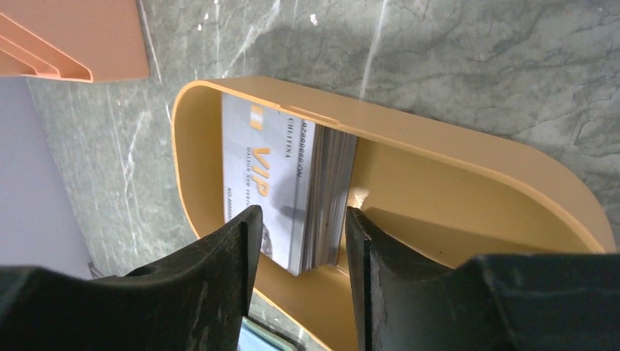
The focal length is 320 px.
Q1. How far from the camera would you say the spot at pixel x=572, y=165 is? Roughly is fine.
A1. 100 mm

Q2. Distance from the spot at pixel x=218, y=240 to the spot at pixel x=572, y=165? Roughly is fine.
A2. 115 mm

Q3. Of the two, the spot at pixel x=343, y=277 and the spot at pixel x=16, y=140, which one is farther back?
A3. The spot at pixel x=16, y=140

